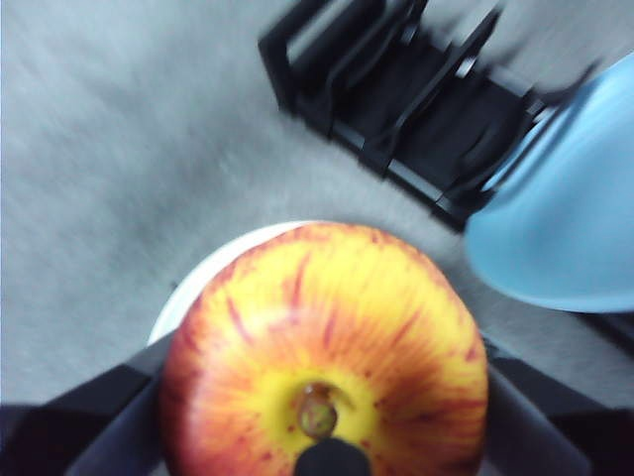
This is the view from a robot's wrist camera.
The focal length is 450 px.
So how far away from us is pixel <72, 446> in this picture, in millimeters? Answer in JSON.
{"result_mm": 66}
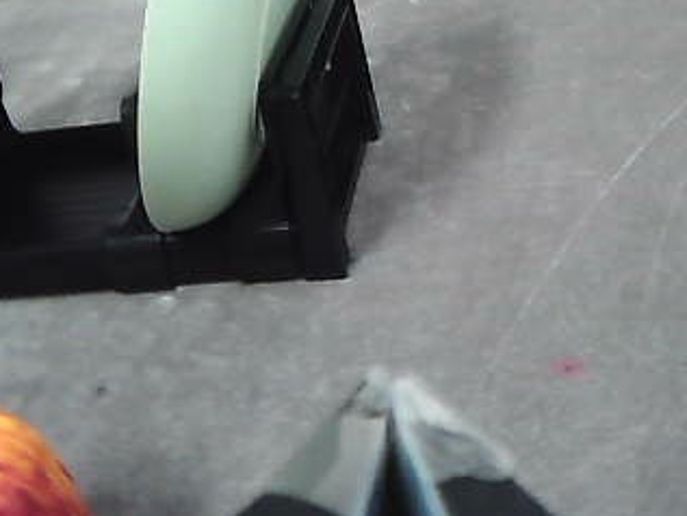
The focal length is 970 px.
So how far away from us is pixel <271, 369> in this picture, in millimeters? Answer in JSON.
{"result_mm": 336}
